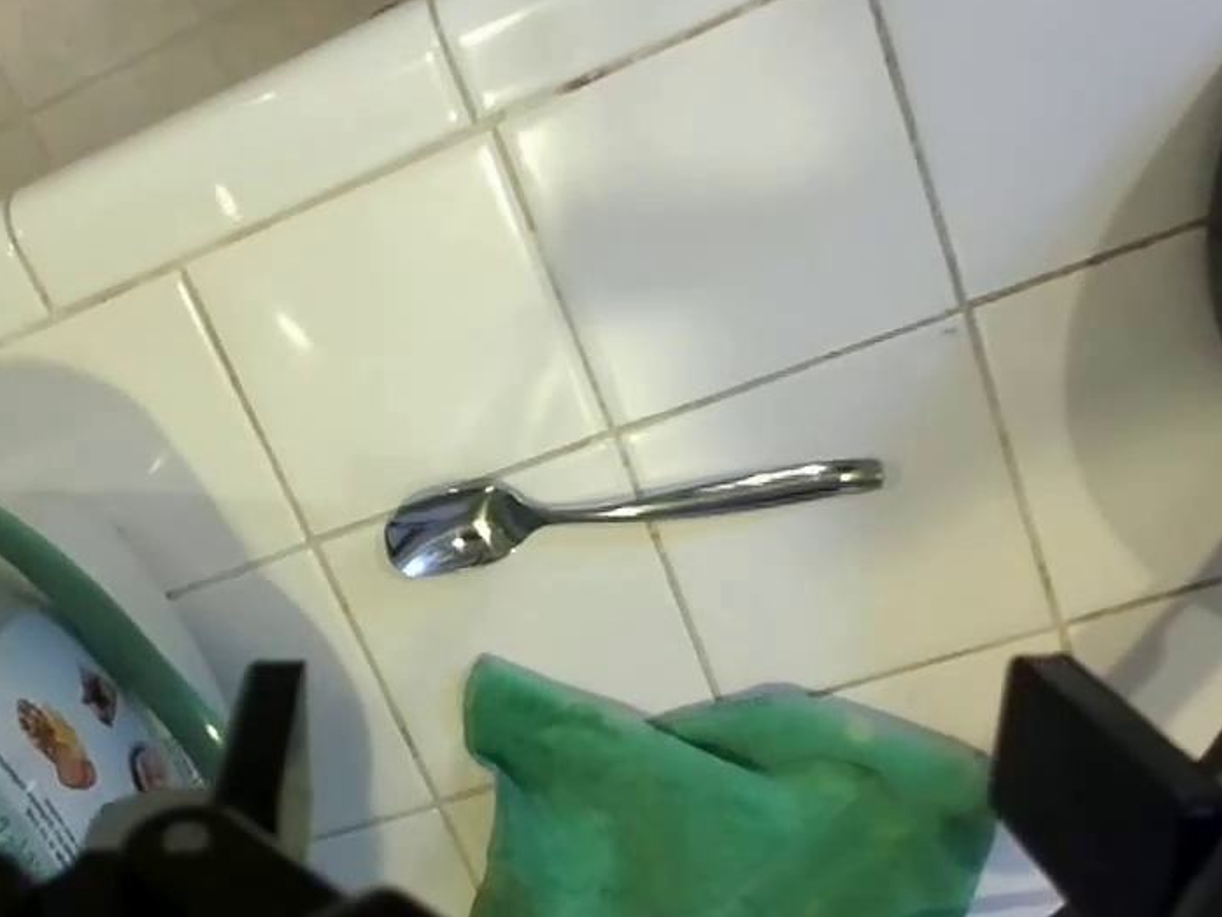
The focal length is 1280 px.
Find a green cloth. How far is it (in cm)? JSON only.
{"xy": [742, 833], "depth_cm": 45.4}
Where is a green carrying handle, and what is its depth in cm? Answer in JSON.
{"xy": [120, 646], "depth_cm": 39.0}
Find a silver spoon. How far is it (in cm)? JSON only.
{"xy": [454, 532], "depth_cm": 44.1}
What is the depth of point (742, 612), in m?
0.443
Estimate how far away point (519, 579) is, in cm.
45.2
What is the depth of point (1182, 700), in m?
0.428
